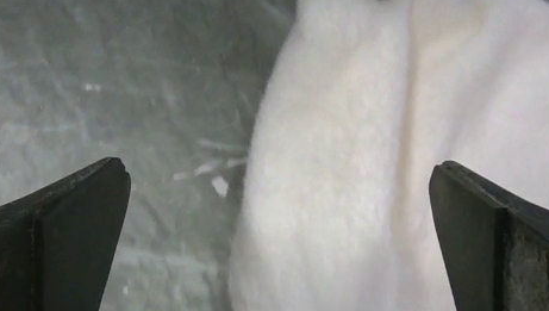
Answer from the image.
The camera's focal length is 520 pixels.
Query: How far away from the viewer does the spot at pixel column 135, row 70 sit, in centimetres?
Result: Its depth is about 24.3 centimetres.
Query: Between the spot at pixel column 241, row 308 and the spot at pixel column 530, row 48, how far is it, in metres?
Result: Best guess: 0.172 metres.
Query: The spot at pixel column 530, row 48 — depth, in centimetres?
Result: The camera is 23.2 centimetres from the spot at pixel column 530, row 48.
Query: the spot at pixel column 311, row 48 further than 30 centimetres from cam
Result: no
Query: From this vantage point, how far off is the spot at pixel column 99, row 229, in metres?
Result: About 0.133 metres from the camera.
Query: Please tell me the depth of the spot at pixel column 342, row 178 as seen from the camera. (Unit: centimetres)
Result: It's roughly 19.2 centimetres from the lens.
